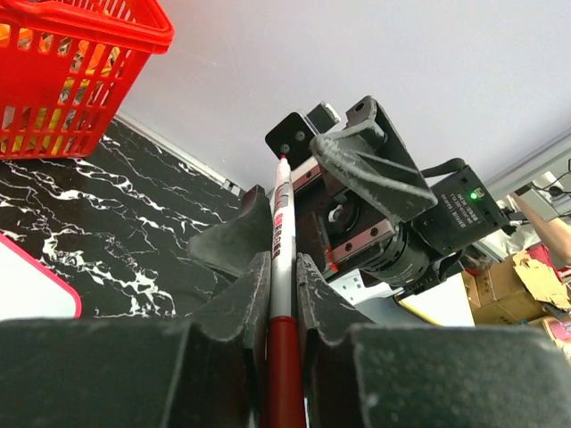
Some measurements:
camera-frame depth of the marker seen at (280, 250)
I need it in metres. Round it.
0.15 m
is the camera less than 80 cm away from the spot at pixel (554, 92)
Yep
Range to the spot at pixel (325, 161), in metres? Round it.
0.15 m
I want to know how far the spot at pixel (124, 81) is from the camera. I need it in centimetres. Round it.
40 cm
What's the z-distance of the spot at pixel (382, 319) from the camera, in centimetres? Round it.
69 cm
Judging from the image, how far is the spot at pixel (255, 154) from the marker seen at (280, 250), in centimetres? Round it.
54 cm
